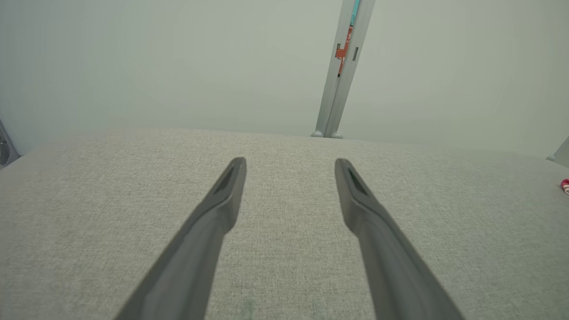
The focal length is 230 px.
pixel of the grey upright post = 340,73
